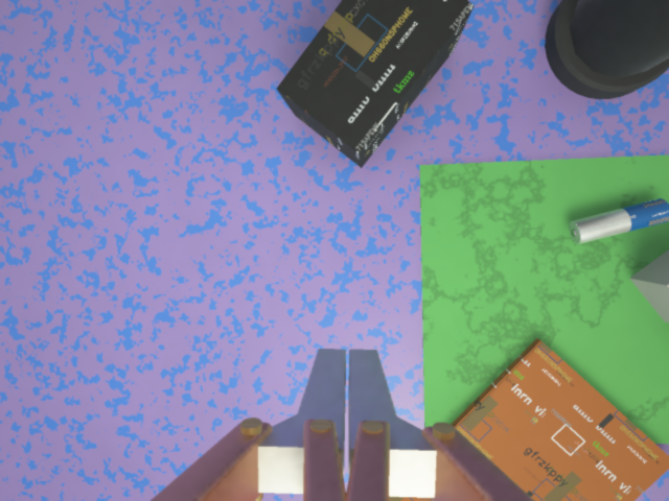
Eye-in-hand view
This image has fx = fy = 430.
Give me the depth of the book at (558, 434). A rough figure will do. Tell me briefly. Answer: The camera is 34 cm from the book at (558, 434).
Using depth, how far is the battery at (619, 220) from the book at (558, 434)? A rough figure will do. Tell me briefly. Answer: That's roughly 17 cm.
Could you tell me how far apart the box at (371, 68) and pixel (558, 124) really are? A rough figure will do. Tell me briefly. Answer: I'd say 16 cm.
